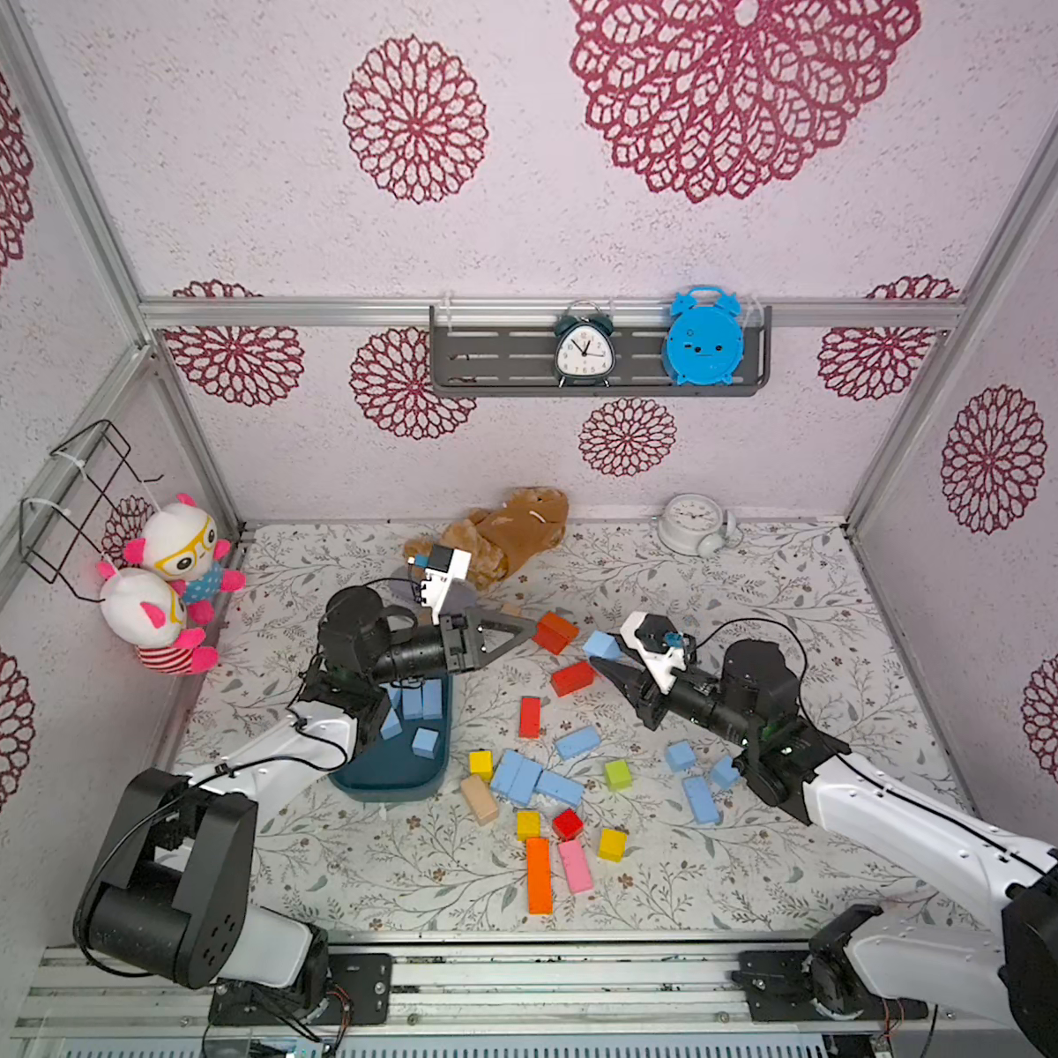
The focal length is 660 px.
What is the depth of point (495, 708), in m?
0.997
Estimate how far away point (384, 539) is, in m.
1.227
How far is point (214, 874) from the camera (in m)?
0.436
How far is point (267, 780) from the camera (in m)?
0.508
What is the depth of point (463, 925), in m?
0.804
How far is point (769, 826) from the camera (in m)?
0.880
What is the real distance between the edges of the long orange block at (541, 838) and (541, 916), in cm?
9.3
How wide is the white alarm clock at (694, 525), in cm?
14.0
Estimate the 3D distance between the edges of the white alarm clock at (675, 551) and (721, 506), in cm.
12.3
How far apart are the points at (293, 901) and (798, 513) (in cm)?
109.3
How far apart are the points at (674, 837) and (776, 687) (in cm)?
36.2
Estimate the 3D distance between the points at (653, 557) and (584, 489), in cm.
18.4
